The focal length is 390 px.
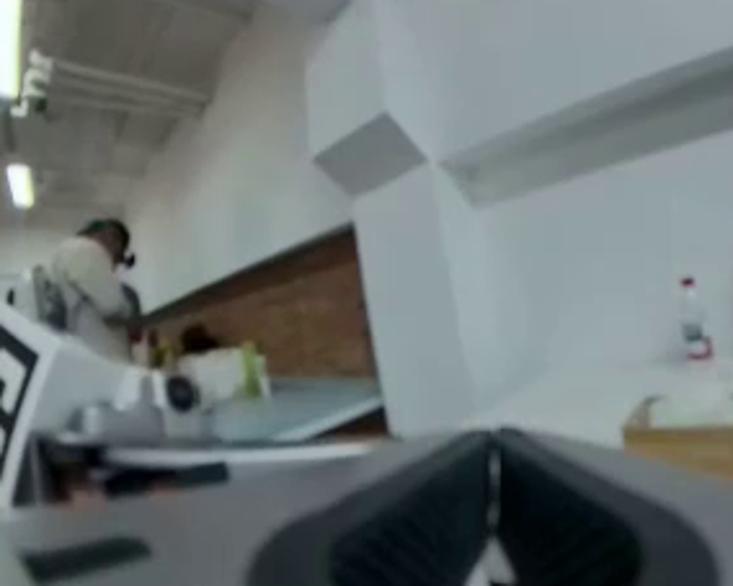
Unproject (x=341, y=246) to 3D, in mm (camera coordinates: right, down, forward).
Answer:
(-118, -216, 1866)

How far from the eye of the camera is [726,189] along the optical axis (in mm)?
651

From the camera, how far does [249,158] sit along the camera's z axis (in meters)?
2.29

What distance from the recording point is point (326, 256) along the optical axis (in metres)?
1.97

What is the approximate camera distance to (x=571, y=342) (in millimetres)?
1034

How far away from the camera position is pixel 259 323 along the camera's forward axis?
2592mm

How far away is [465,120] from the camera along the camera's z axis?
1.06 metres

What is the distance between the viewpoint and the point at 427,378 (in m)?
1.24

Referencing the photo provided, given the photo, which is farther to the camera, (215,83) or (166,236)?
(166,236)

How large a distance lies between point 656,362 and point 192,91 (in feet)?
11.22

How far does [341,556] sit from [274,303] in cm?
241.3

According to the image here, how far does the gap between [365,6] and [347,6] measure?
0.11 metres

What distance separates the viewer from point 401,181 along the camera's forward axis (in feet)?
4.09

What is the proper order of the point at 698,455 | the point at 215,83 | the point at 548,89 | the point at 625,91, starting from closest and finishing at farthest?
1. the point at 698,455
2. the point at 625,91
3. the point at 548,89
4. the point at 215,83

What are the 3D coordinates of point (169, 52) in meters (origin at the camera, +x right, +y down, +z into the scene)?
(-1.625, -1.756, 2.707)

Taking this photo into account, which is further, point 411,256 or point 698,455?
point 411,256

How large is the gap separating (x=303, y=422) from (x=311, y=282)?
91.7 cm
